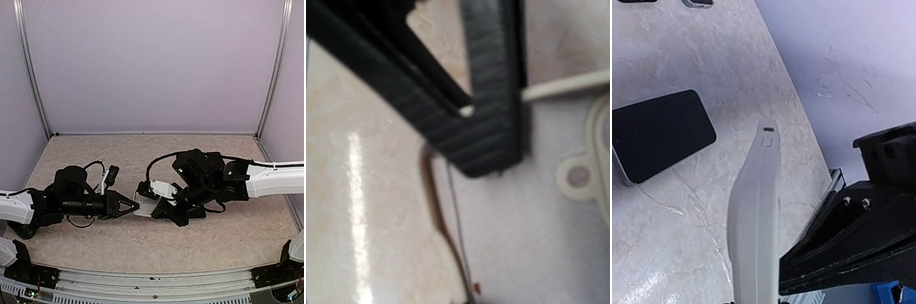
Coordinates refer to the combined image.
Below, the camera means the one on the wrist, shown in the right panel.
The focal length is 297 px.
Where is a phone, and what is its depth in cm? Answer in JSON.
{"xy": [656, 134], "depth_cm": 27.6}
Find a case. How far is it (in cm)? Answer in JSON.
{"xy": [758, 218], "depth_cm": 6.4}
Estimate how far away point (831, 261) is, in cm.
12.9
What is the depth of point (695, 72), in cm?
36.7
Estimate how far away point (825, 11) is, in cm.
61.4
